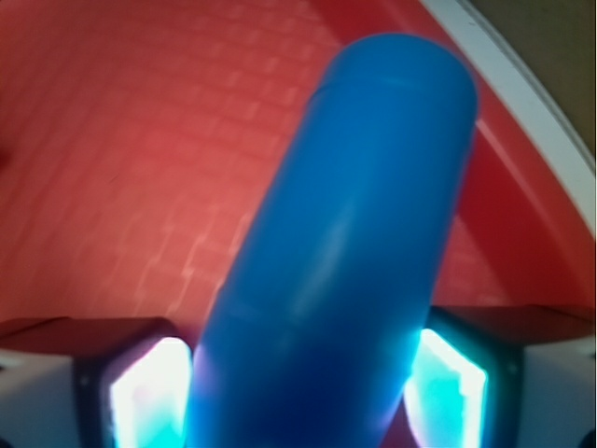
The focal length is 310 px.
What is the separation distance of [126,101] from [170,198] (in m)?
0.040

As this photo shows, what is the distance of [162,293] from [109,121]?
62 millimetres

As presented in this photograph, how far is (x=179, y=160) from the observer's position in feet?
0.334

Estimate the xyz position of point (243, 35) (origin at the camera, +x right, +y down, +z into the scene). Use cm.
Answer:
(-1.5, -7.2, 11.3)

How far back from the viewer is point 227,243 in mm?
97

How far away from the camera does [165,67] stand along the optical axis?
108 millimetres

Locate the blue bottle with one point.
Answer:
(345, 242)

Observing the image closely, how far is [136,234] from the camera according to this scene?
3.79 inches

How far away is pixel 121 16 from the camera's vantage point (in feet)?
0.364

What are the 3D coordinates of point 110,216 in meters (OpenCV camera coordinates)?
(-0.056, -0.004, 0.097)

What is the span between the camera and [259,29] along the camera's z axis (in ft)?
0.372

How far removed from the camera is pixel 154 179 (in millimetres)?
100

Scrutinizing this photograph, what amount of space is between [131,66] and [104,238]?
0.063m

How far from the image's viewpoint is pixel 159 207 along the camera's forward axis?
0.098m

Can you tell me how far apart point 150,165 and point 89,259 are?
3.6 cm
